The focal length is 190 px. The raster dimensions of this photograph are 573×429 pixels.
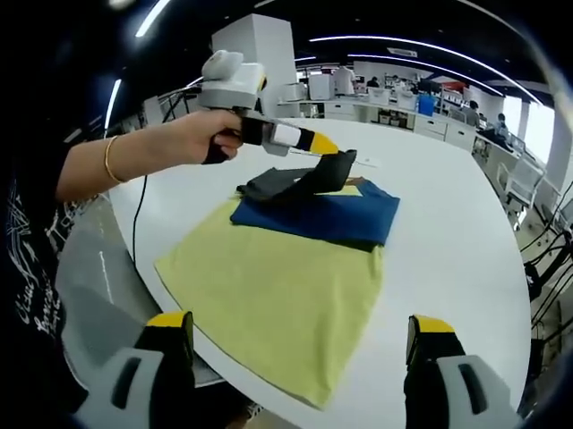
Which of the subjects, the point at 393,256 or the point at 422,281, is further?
the point at 393,256

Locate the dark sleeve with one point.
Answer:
(304, 179)

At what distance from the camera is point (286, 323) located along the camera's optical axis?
0.673ft

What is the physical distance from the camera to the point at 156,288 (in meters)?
0.25

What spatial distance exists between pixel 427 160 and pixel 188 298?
2.534 ft

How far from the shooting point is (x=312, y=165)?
51.2 cm

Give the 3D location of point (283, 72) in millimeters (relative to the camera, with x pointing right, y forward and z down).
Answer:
(-207, 2280, -2534)

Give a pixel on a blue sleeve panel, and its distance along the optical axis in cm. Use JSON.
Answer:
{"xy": [322, 217], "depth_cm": 33.3}

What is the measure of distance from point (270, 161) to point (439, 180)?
52.4 cm

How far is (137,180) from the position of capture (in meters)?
0.73

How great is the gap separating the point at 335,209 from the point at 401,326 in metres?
0.23

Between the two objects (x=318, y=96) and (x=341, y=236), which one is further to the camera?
(x=318, y=96)

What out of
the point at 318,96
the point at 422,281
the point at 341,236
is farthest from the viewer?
the point at 318,96

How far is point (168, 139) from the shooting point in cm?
14.4

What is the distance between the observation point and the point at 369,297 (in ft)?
0.71

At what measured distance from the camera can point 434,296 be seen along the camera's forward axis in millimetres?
198

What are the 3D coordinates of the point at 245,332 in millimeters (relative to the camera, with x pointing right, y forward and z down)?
(-61, 199, 127)

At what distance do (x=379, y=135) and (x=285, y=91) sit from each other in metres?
2.15

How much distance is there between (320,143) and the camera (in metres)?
0.20
